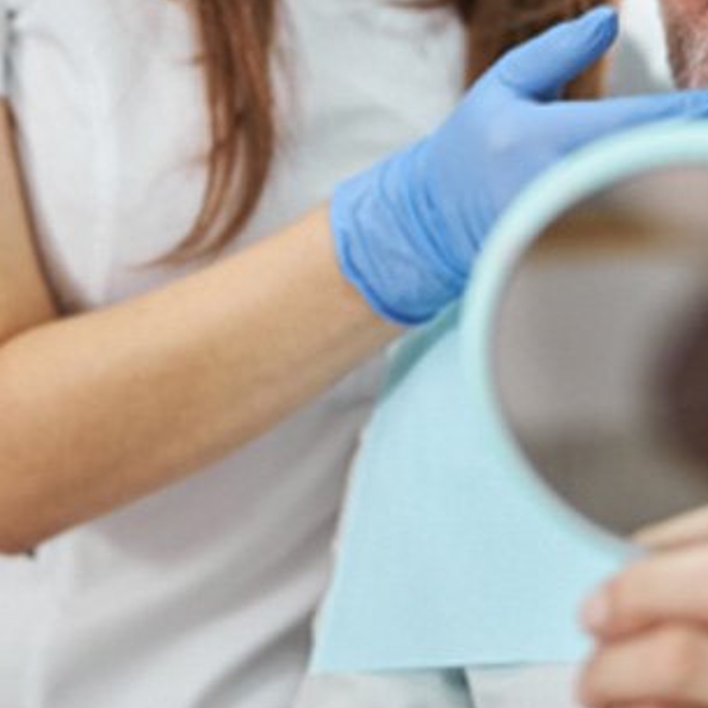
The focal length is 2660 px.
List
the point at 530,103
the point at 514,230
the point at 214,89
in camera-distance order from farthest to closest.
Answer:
the point at 214,89 → the point at 530,103 → the point at 514,230

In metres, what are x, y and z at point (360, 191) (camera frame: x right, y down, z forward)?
(0.00, -0.08, 1.39)

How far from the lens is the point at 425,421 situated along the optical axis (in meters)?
1.43

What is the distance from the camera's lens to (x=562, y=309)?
31.8 inches

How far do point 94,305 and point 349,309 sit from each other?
10.0 inches

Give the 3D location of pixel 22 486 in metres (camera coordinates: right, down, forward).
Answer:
(-0.19, 0.07, 1.51)

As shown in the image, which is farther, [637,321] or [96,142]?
[96,142]

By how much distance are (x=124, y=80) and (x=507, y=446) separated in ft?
2.74

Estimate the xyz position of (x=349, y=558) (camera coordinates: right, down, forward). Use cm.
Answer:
(0, 11, 143)

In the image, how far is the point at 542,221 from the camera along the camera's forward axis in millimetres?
777

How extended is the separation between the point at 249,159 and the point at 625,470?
80 centimetres

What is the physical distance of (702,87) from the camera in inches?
52.6

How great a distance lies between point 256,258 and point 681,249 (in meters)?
0.67

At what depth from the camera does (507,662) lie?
4.47 feet

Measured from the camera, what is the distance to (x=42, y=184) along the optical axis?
1.61 meters

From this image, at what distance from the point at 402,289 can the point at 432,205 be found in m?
0.08

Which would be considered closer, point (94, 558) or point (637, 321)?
point (637, 321)

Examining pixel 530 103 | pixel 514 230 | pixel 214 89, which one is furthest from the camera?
pixel 214 89

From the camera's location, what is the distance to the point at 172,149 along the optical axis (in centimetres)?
160

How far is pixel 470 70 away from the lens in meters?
1.67

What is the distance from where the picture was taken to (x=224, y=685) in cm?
166

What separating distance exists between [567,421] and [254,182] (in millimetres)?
803
